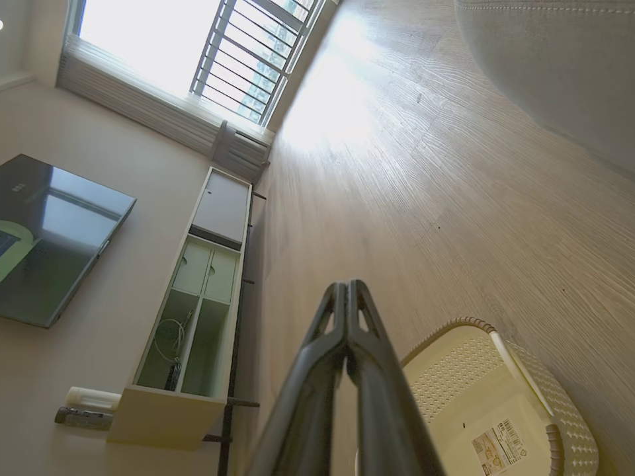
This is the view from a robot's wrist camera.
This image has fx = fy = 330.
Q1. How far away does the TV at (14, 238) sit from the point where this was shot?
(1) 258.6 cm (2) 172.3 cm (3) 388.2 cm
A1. 2

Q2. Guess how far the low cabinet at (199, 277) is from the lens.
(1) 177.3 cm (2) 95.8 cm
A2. 1

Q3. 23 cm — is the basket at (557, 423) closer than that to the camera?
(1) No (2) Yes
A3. 1

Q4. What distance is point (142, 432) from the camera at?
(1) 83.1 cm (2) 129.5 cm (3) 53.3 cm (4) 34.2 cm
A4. 2

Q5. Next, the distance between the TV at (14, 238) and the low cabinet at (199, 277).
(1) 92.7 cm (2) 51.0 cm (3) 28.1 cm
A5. 1

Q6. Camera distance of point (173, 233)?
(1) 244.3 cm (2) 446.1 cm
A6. 1

